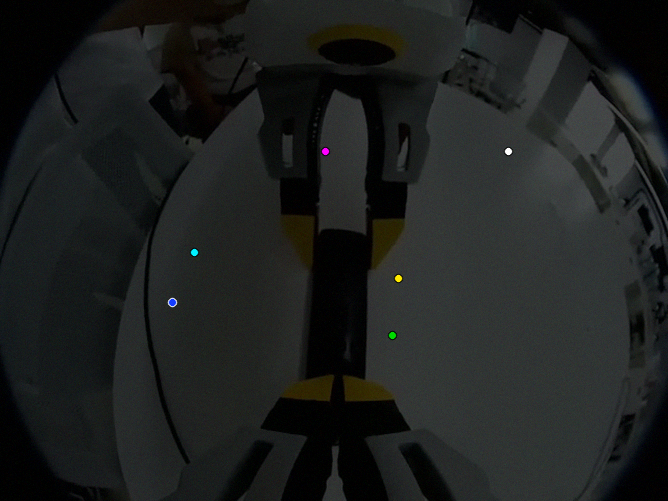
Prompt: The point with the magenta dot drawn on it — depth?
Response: 21.7 centimetres, roughly.

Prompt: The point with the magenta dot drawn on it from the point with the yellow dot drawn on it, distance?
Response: Looks like 15.6 centimetres.

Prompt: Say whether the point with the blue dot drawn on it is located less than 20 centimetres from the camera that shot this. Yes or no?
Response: Yes

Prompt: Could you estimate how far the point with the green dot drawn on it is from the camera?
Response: Close to 14.9 centimetres.

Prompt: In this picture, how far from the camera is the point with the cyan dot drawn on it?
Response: 16.2 centimetres or so.

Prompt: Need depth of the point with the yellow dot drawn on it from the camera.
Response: I'd say 16.6 centimetres.

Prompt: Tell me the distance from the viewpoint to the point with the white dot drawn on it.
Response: Roughly 28.5 centimetres from the viewpoint.

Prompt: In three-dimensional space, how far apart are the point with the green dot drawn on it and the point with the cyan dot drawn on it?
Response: I get 17.3 centimetres.

